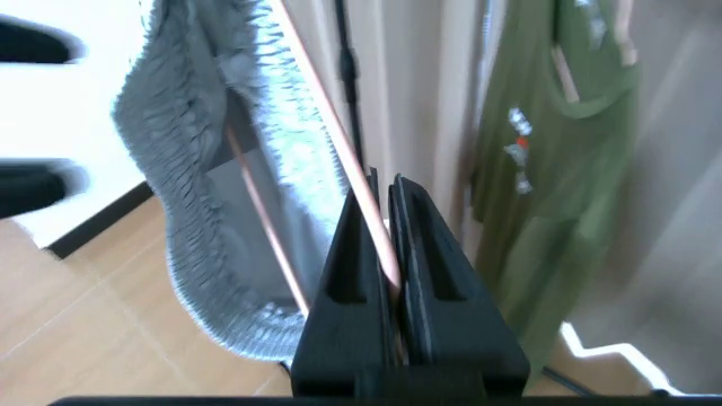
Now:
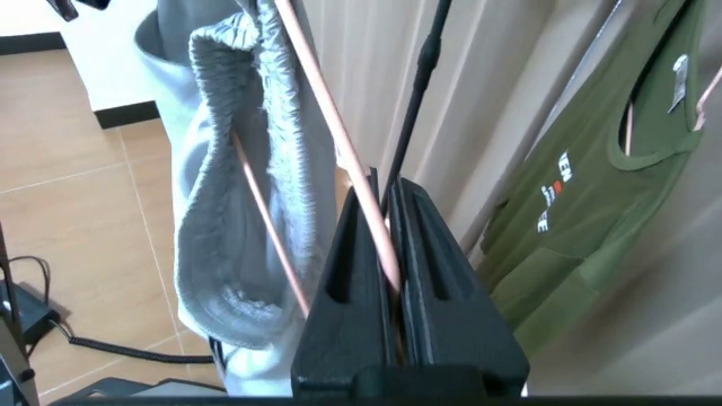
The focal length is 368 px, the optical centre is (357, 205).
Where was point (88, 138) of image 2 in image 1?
[47, 277]
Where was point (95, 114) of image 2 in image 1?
[46, 250]
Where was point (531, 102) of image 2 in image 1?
[459, 69]
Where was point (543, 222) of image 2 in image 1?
[523, 183]
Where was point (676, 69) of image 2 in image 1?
[582, 4]
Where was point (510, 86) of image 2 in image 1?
[433, 62]
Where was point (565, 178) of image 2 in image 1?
[525, 133]
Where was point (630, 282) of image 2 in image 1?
[618, 193]
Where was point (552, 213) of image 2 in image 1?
[529, 173]
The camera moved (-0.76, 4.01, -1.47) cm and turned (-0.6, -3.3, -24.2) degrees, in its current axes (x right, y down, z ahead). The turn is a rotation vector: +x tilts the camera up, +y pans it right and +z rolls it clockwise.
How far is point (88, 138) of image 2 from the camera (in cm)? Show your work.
Same point in image 1: (47, 277)
Lens distortion: small
Corrected for the turn = (47, 277) rotated by (0.6, 3.3, 24.2) degrees = (80, 147)
Disparity in y = 147 − 138 = 9 px, too small to triangulate
Estimated depth ≈ 143.9 cm
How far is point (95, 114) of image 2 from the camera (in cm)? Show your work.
Same point in image 1: (46, 250)
Lens distortion: small
Corrected for the turn = (46, 250) rotated by (0.6, 3.3, 24.2) degrees = (89, 123)
Disparity in y = 123 − 114 = 9 px, too small to triangulate
Estimated depth ≈ 148.5 cm
